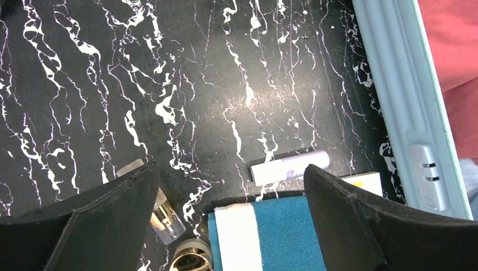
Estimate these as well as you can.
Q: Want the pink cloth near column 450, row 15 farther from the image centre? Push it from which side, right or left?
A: left
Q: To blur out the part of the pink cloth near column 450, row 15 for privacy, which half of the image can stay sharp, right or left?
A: left
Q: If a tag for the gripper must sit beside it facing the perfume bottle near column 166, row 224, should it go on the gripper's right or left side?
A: left
